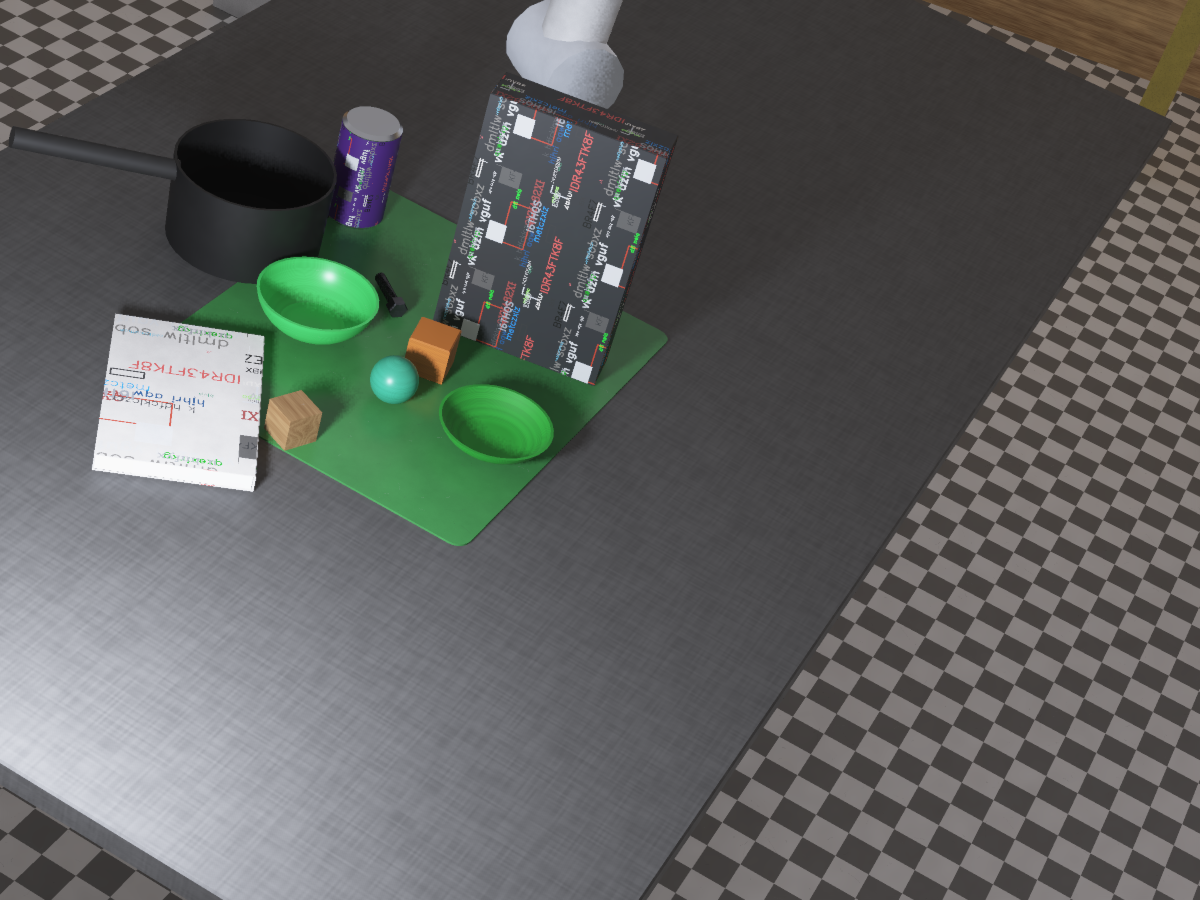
Prompt: Calculate the distance from the can at (x=364, y=166) to the bowl at (x=316, y=299).
Response: My estimate is 0.17 meters.

Prompt: Find the distance between the block at (x=292, y=420) and the camera.
Response: 2.05 meters.

Prompt: Calculate the distance from the block at (x=292, y=420) to the surface at (x=746, y=16).
Response: Close to 1.24 meters.

Prompt: At what distance from the camera does the bowl at (x=316, y=299) appear?
Response: It's 2.25 meters away.

Prompt: What's the distance between the surface at (x=204, y=387) and the surface at (x=900, y=486)?
Response: The distance is about 0.73 meters.

Prompt: Report the depth value at the surface at (x=746, y=16).
Response: Close to 3.03 meters.

Prompt: Quick check: how far is the surface at (x=480, y=333) from the surface at (x=570, y=288)?
Response: Roughly 0.12 meters in a straight line.

Prompt: what is distance of the can at (x=364, y=166) to the camera
Response: Around 2.33 meters.

